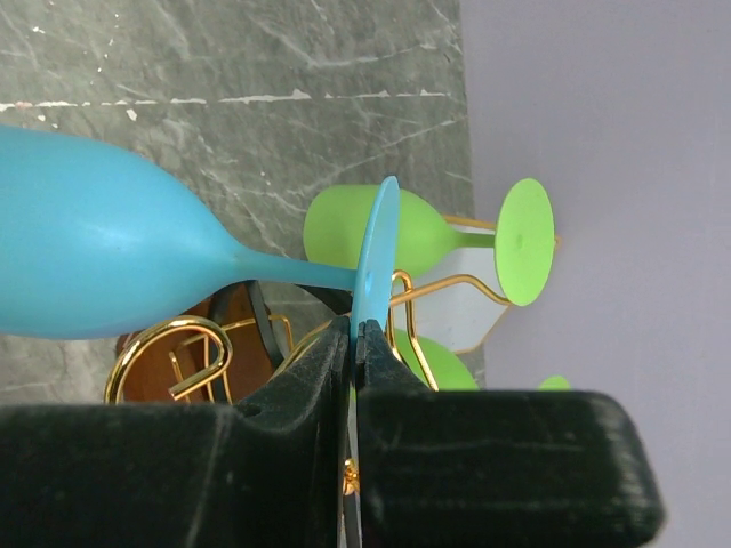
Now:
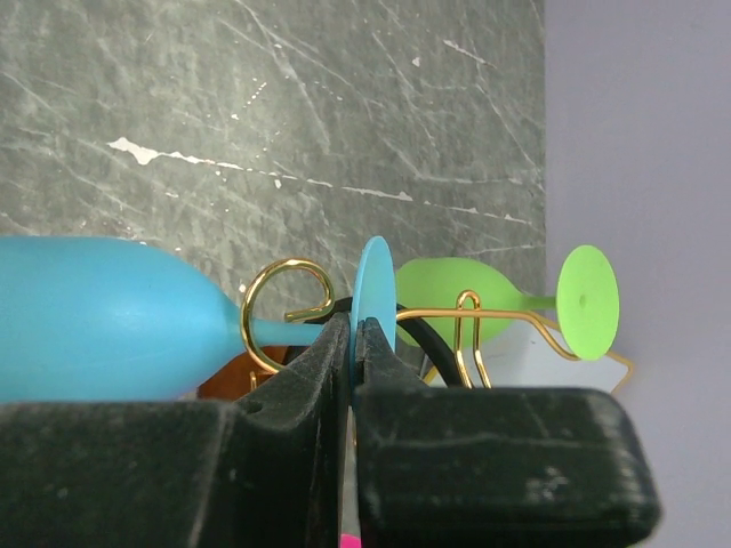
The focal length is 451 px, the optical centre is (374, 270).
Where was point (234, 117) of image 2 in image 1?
[37, 29]
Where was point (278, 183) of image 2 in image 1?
[132, 113]
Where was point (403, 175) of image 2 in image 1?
[293, 67]
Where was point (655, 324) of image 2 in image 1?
[580, 195]
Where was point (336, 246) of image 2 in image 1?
[228, 175]
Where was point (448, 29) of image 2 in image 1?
out of view
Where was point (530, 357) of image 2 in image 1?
[460, 259]
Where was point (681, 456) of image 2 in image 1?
[602, 315]
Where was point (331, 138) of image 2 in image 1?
[189, 36]
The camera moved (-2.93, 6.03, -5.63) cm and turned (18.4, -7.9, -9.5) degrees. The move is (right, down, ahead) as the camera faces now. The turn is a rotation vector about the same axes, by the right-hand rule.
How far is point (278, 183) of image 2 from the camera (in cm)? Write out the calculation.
In image 1: (132, 113)
Lens distortion: small
Corrected for the turn = (132, 113) rotated by (-18.4, 7.9, 9.5) degrees = (234, 240)
Shift in y = 240 - 183 = 57 px
Pixels from centre = 240 - 270 = -30 px
Depth = (focal length × move down - pixels from centre × move ahead) / shift = (451 × 6.03 - (-30) × (-5.63)) / 57 = (2719.53 - 168.9) / 57 = 2550.63 / 57 = 44.7 cm
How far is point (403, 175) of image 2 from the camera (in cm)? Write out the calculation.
In image 1: (293, 67)
Lens distortion: small
Corrected for the turn = (293, 67) rotated by (-18.4, 7.9, 9.5) degrees = (380, 220)
Shift in y = 220 - 175 = 45 px
Pixels from centre = 220 - 270 = -50 px
Depth = (focal length × move down - pixels from centre × move ahead) / shift = (451 × 6.03 - (-50) × (-5.63)) / 45 = (2719.53 - 281.5) / 45 = 2438.03 / 45 = 54.2 cm
